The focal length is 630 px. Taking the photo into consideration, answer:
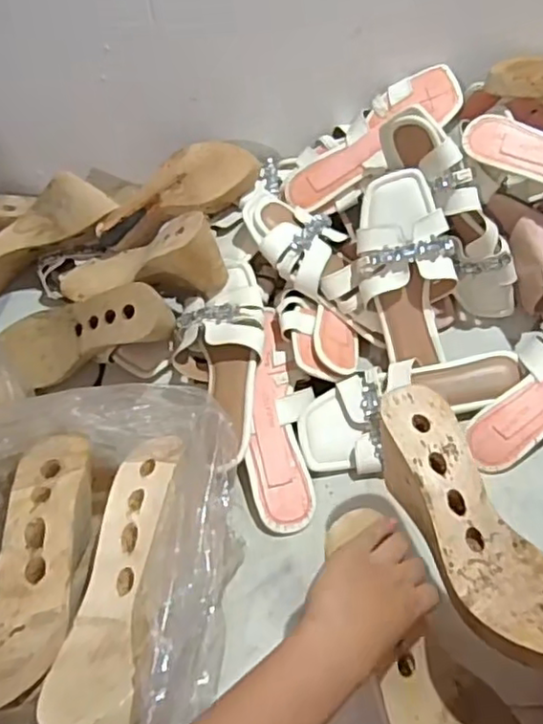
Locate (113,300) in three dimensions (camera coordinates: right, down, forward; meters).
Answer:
(-0.154, -0.063, 0.642)

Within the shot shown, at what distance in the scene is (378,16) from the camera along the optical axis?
2.236 ft

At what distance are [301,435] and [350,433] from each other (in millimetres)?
49

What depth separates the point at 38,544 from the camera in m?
0.52

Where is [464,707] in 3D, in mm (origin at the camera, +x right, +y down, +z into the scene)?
(146, 258, 481)

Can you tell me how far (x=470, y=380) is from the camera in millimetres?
660

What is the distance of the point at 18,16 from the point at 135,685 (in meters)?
0.66

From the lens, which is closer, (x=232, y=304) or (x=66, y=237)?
(x=232, y=304)

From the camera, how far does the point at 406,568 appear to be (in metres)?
0.45

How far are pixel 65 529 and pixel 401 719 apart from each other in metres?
0.29

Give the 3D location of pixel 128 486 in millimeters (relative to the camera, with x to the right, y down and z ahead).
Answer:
(-115, 100, 543)

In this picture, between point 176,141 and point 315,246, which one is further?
point 176,141

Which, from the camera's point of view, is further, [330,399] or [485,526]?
[330,399]

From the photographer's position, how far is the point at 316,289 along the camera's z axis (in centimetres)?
68.0

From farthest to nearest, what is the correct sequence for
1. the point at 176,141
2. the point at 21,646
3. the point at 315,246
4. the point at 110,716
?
the point at 176,141 → the point at 315,246 → the point at 21,646 → the point at 110,716

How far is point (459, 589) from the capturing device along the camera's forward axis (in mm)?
448

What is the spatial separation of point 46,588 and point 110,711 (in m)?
0.13

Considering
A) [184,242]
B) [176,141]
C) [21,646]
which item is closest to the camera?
[21,646]

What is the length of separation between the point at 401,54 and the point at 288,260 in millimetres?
281

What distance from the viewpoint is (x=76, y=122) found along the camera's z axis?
0.78 metres

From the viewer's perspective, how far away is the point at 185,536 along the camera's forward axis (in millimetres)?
494

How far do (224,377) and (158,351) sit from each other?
118 millimetres

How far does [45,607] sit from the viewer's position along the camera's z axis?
49.0 centimetres
